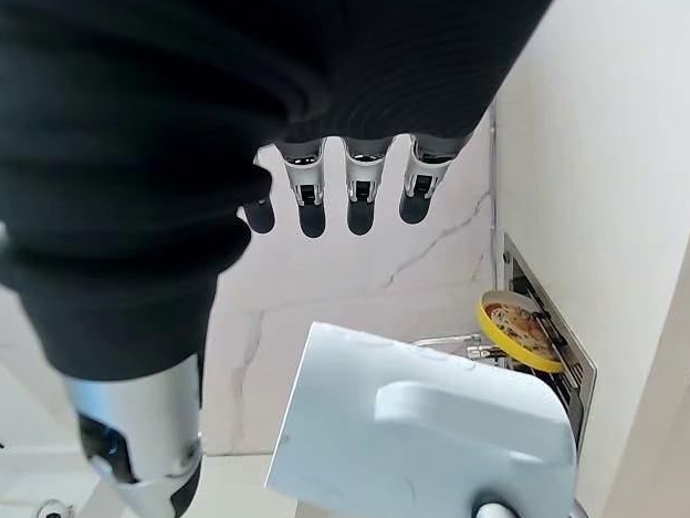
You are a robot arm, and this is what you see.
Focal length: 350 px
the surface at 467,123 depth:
3.7 in.
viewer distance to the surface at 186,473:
3.1 in.
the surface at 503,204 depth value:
28.2 in.
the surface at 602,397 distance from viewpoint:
14.9 in.
